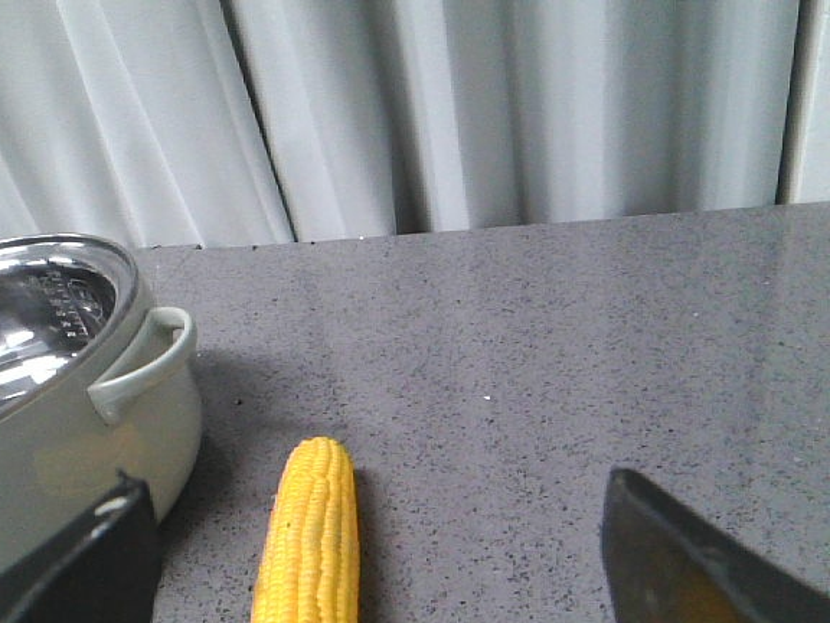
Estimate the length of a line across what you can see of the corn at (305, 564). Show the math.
Real size ≈ 4.6 cm
Edge pixels: (261, 564), (358, 566)
Size in pixels = √((358 − 261)² + (566 − 564)²) = 97 px
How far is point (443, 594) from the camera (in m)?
0.354
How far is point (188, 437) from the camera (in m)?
0.424
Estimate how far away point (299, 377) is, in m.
0.533
